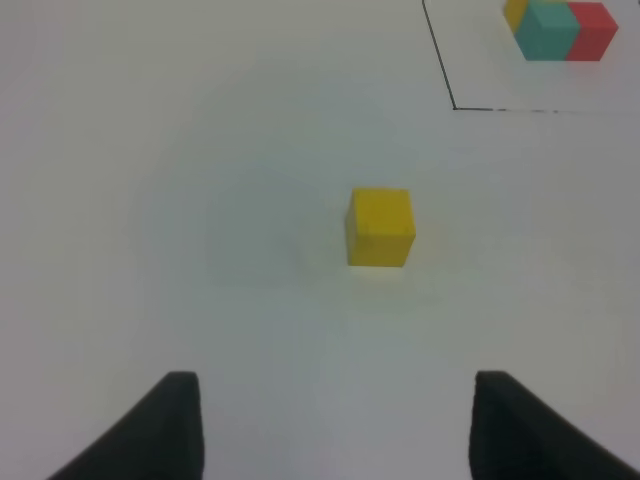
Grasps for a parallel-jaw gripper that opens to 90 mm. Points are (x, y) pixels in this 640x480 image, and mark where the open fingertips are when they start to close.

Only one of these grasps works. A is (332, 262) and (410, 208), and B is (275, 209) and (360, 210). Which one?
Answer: A

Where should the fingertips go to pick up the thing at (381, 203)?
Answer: [[332, 234], [418, 238]]

